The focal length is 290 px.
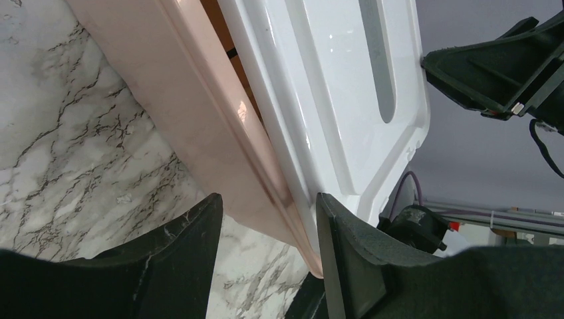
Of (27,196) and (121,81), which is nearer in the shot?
(27,196)

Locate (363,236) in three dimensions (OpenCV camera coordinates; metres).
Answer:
(0.024, 0.023, 0.088)

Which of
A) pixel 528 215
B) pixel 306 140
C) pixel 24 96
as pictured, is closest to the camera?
pixel 306 140

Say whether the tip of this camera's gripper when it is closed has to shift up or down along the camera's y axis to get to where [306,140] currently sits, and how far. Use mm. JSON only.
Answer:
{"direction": "up", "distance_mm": 29}

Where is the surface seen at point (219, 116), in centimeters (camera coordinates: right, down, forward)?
(-2.9, -2.1, 13.0)

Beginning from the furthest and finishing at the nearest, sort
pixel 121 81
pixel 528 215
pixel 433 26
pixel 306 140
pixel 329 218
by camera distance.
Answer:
pixel 528 215 > pixel 433 26 > pixel 121 81 > pixel 306 140 > pixel 329 218

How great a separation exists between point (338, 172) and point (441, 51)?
0.181m

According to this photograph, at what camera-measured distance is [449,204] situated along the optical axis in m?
0.760

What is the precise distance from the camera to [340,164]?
0.163 meters

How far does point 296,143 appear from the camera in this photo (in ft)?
0.449

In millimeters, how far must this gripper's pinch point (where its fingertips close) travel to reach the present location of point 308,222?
24

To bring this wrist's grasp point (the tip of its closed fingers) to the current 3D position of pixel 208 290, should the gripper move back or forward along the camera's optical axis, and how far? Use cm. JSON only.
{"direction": "back", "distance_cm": 3.1}

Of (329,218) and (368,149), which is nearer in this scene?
(329,218)

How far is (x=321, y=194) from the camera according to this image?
0.459 feet

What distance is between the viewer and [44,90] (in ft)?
0.615

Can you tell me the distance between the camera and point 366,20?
0.594 ft

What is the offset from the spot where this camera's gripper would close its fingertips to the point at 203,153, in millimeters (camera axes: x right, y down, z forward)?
(-47, -25, 43)

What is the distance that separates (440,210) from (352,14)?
0.724 meters

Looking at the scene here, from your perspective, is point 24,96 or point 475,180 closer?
point 24,96

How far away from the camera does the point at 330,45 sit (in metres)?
0.153

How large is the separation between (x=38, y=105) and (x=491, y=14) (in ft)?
1.924

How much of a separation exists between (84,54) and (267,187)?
171 mm

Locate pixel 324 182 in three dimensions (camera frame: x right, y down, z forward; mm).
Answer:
(21, 10, 149)

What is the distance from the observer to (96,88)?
8.25 inches

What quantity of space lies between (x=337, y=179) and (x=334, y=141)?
2.2 cm

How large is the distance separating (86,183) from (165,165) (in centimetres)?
6.2

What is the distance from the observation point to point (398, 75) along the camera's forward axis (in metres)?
0.210
